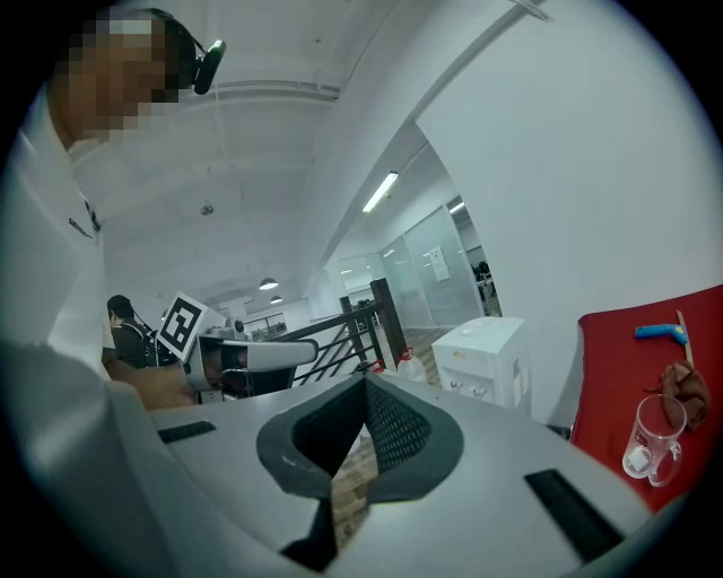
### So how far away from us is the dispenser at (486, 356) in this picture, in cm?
Around 43.6 cm.

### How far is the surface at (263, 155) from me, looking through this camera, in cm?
Roughly 195.8 cm.

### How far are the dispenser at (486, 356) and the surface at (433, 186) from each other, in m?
My estimate is 3.501 m.

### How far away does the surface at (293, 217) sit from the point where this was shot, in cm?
Approximately 380.4 cm.

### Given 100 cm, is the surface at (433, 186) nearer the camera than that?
No

